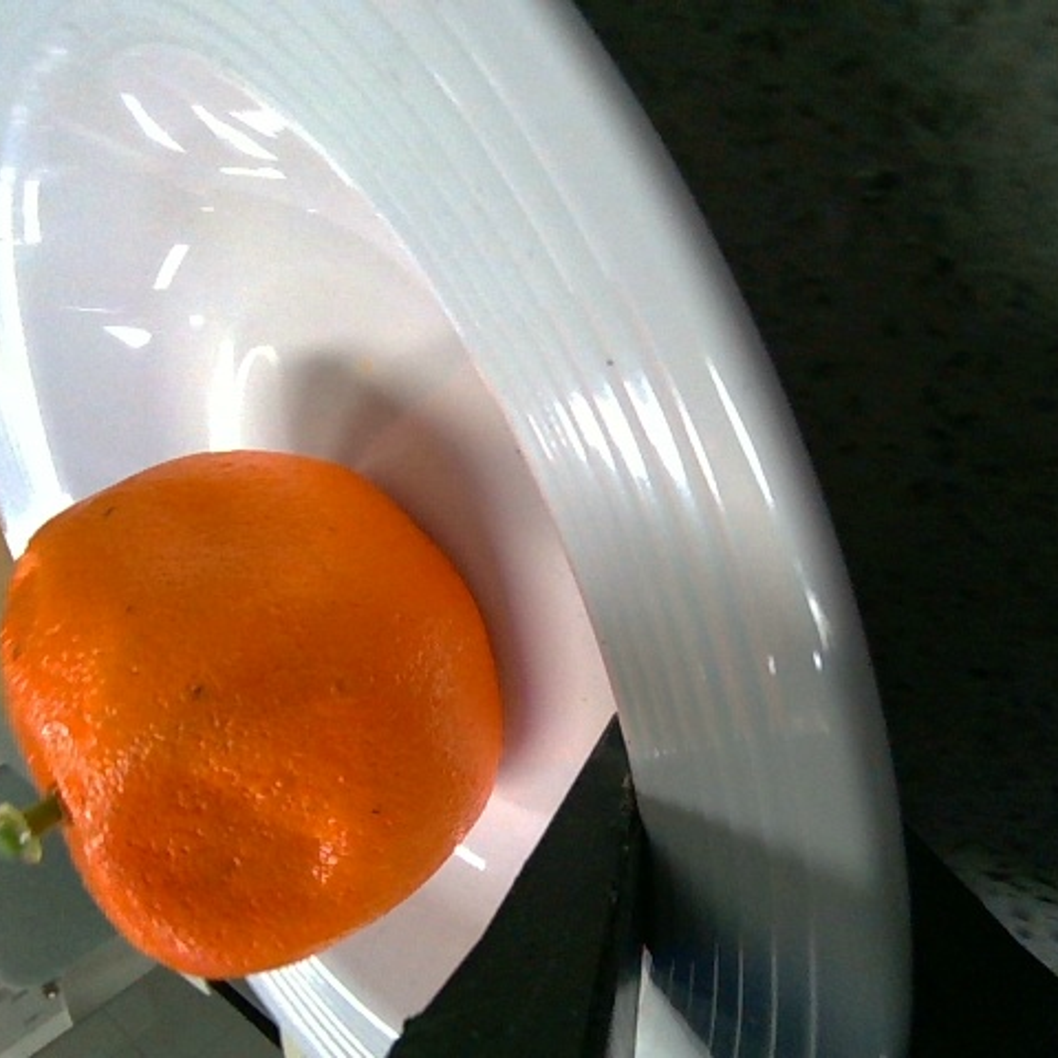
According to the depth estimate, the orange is 4 inches from the camera.
